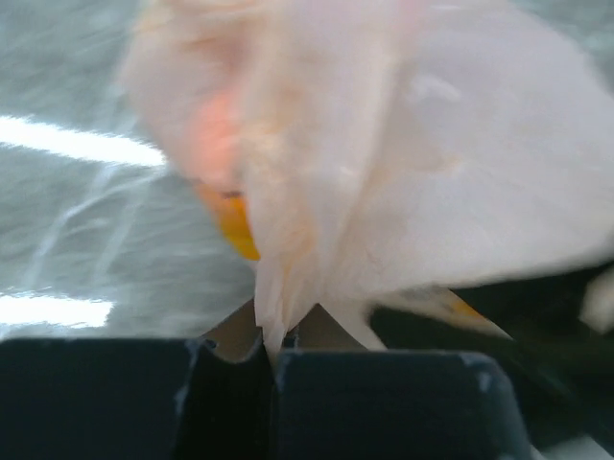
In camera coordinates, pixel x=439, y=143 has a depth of 24.6 centimetres.
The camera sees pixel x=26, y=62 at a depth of 18.9 centimetres.
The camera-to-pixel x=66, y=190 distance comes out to 19.9 centimetres.
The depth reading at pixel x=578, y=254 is 21.0 centimetres.
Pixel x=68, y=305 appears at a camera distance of 20.2 centimetres.
